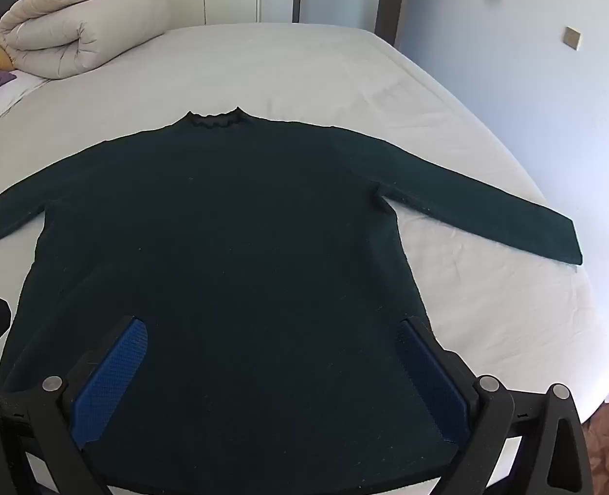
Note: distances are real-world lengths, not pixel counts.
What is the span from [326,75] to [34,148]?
99.2 centimetres

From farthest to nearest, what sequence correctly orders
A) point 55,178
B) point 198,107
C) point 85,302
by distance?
point 198,107 → point 55,178 → point 85,302

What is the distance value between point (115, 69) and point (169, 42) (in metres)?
0.453

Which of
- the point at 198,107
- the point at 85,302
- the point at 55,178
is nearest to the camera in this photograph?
the point at 85,302

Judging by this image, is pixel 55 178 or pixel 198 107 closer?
pixel 55 178

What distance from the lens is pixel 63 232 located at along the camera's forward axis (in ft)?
1.386

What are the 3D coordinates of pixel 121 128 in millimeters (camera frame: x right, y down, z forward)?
(-490, -323, 667)

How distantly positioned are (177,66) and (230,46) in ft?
1.121

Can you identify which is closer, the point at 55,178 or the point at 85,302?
the point at 85,302

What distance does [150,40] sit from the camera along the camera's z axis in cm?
134.5

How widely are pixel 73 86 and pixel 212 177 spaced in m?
1.078

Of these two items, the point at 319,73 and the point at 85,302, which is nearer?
the point at 85,302

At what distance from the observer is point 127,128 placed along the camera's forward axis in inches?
26.36

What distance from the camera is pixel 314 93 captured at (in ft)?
2.659

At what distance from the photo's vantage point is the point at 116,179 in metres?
0.508

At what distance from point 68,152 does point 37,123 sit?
14.81 inches

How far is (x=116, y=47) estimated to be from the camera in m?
1.021

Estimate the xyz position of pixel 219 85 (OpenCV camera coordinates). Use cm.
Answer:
(-26.6, -52.5, 85.1)

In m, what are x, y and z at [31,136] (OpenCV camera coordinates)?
(-0.885, -0.364, 0.636)

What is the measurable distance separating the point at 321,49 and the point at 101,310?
1293 mm

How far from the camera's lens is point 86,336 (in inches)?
12.39

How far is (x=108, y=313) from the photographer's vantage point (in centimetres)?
34.4

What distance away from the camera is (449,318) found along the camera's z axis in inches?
14.41
